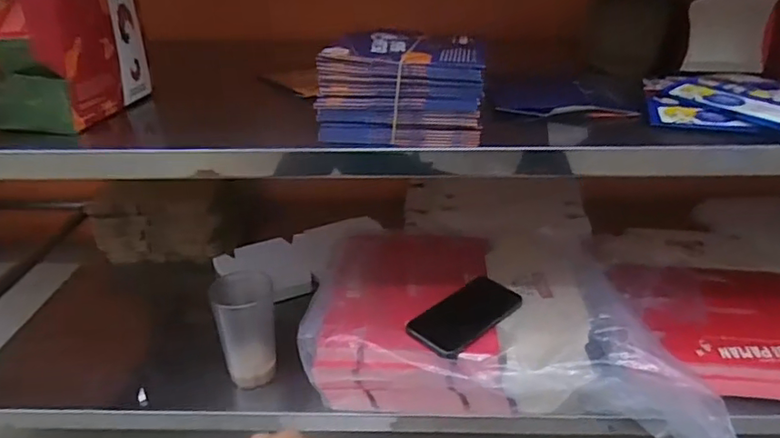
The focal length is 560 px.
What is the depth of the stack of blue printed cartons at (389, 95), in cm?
59.9
